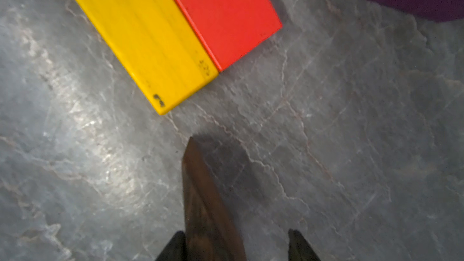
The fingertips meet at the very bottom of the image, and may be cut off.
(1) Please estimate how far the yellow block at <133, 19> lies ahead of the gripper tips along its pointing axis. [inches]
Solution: 0.9 inches
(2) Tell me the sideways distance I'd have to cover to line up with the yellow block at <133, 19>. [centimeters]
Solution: left: 3.7 centimeters
